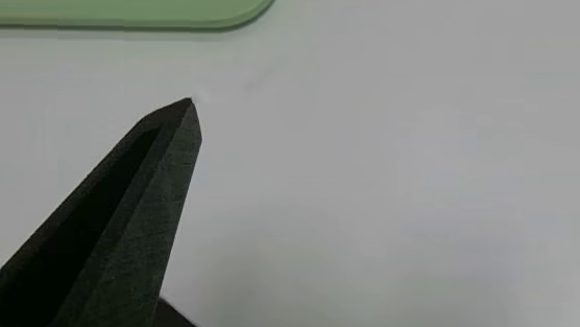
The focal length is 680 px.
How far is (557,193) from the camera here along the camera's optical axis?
309 millimetres

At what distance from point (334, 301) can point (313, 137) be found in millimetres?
87

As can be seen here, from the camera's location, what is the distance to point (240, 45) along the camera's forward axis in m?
0.386

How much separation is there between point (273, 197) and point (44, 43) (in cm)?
17.4

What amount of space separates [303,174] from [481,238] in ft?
0.305

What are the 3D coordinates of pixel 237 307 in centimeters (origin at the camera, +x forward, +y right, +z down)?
(31.4, -2.2, 6.5)

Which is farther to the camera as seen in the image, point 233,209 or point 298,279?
point 233,209

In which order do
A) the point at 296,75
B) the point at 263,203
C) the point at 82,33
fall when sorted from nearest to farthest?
the point at 263,203, the point at 296,75, the point at 82,33

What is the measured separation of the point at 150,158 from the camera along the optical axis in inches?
4.12

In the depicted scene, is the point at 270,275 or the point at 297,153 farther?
the point at 297,153

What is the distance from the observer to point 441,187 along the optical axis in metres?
0.322

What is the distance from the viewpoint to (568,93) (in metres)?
0.334

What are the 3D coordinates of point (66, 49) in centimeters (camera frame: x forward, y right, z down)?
(40.7, -12.4, -6.5)

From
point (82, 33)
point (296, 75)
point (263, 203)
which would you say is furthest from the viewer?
point (82, 33)

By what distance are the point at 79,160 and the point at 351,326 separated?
16.7cm

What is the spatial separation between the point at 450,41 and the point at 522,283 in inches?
5.55

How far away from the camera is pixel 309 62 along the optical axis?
0.372 m

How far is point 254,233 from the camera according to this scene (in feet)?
1.083

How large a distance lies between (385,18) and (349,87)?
0.165ft

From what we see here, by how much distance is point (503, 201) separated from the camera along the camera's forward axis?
0.313m

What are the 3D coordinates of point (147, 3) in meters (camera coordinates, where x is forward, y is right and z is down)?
(0.412, -0.081, -0.094)

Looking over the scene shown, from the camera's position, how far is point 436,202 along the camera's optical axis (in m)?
0.319

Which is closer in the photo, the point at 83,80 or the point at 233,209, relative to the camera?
the point at 233,209
